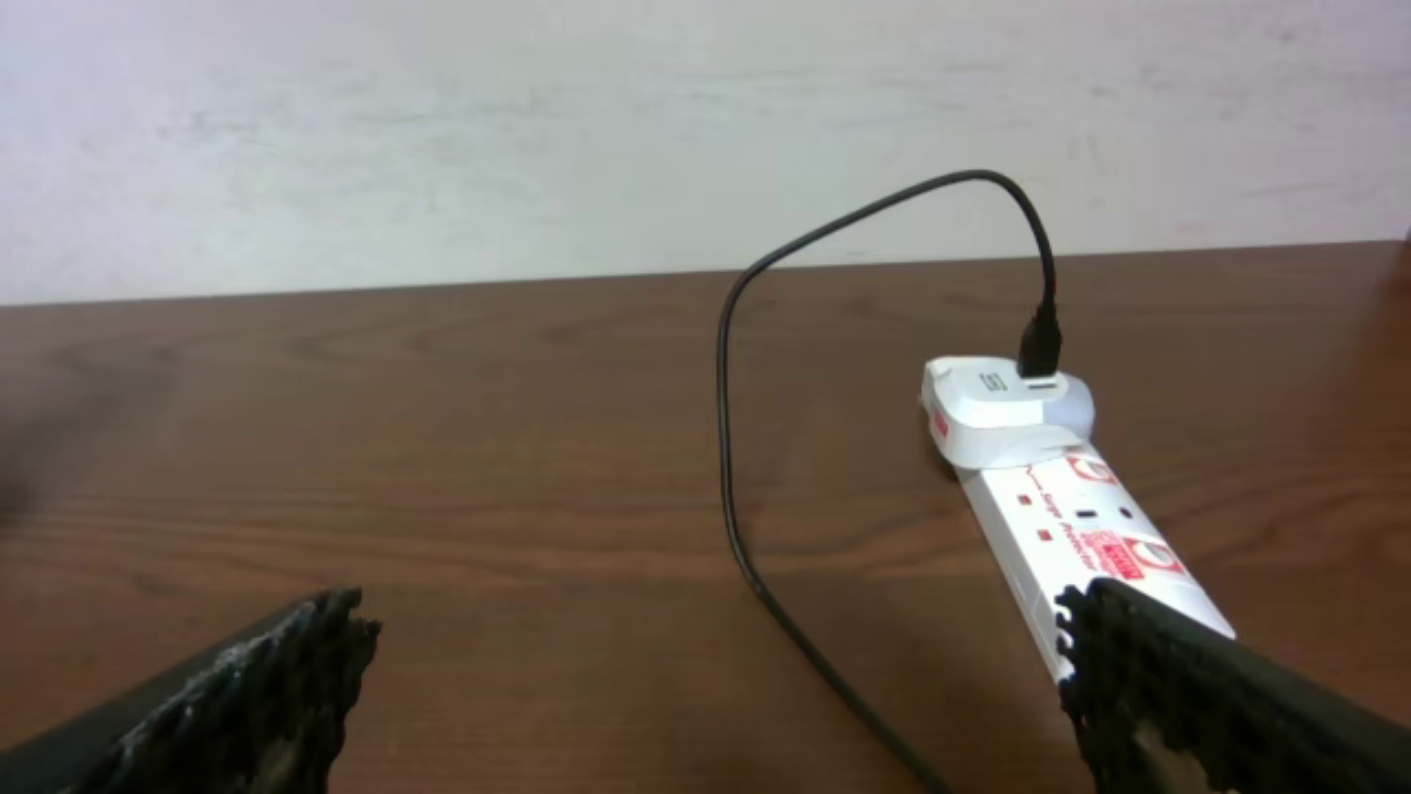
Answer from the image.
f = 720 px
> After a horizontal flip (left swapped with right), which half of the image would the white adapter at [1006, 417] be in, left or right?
left
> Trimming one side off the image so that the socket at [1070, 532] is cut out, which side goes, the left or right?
right
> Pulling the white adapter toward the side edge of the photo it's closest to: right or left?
right
